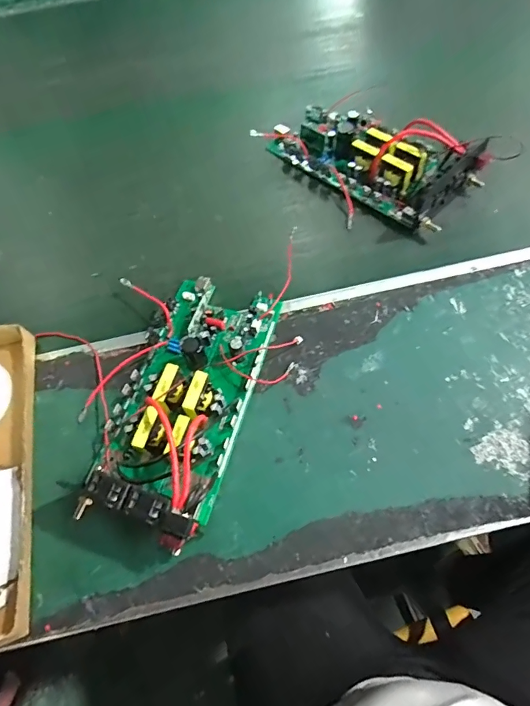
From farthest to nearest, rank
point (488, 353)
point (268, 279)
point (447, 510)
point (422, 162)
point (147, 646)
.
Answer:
point (147, 646), point (268, 279), point (422, 162), point (488, 353), point (447, 510)

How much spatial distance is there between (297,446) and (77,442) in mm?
232

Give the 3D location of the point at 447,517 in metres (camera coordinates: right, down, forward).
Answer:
(0.173, 0.156, 0.393)

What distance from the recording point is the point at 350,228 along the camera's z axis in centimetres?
55.2

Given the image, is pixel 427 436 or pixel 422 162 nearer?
pixel 427 436

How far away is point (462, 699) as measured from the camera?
0.39 meters

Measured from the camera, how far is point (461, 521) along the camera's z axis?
15.37 inches

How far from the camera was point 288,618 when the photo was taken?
1.756 ft

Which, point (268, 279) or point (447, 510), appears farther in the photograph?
point (268, 279)

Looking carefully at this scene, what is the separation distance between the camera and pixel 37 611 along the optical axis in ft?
1.25

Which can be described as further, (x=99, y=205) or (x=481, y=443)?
(x=99, y=205)

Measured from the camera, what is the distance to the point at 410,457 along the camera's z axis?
0.42 m

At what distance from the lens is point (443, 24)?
50.33 inches

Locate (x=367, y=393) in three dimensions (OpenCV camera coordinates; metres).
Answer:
(0.110, 0.043, 0.447)

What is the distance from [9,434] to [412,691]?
0.48 metres

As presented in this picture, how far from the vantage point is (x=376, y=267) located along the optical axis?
55.9 centimetres

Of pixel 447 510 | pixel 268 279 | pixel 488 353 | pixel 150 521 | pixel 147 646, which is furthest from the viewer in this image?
pixel 147 646

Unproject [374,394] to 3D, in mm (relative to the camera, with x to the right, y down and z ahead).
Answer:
(117, 45, 446)

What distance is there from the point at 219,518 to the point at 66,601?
0.16 m

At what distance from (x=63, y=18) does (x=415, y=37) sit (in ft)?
4.05

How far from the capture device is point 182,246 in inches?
31.98

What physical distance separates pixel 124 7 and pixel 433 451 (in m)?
0.82

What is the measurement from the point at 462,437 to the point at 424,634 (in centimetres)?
34.0
